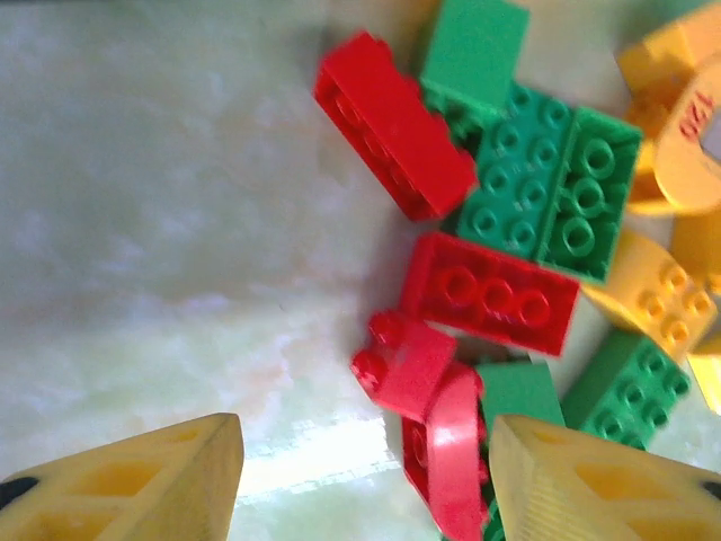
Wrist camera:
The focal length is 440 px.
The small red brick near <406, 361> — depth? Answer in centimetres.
15.0 centimetres
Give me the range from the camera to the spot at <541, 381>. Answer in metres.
0.170 metres
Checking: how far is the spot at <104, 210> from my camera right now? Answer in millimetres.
159 millimetres
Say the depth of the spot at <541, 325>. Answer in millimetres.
171 millimetres
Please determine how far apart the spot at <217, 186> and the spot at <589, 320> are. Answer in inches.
6.7 inches
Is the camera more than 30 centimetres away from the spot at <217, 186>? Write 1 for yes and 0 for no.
0
